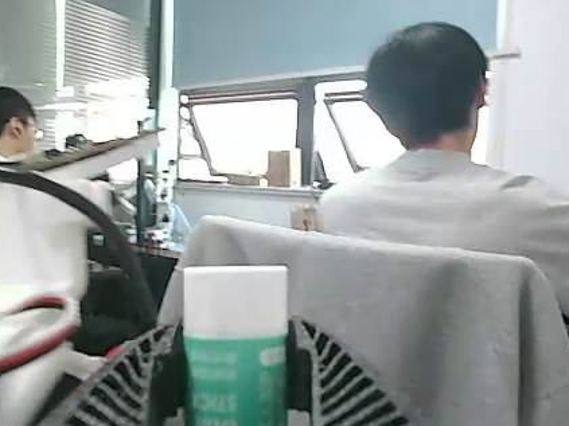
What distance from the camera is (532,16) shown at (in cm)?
194.9

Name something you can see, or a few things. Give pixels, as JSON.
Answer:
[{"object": "glue stick", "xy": [234, 410]}, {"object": "windows", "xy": [254, 136]}]

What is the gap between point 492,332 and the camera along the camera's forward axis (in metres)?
0.65

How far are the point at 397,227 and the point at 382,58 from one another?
10.50 inches

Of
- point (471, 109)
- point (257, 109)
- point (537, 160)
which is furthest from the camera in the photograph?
point (257, 109)

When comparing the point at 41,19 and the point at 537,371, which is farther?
the point at 41,19

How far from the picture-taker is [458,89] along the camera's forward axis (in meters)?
0.91

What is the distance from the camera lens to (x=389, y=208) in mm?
912

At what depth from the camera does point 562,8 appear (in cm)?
188.6

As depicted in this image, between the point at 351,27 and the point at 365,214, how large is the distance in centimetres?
185.2

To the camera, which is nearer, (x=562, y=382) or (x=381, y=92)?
(x=562, y=382)

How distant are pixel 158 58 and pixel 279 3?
84.6 cm

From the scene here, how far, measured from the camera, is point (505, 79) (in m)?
2.00

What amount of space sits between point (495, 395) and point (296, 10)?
242.2 centimetres

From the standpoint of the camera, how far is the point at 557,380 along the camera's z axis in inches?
25.83

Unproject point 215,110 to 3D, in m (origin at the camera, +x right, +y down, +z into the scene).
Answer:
(-0.356, -0.530, 3.174)

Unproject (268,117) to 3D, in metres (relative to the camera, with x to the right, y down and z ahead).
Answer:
(-0.078, -0.461, 2.961)

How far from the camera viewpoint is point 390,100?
942 millimetres
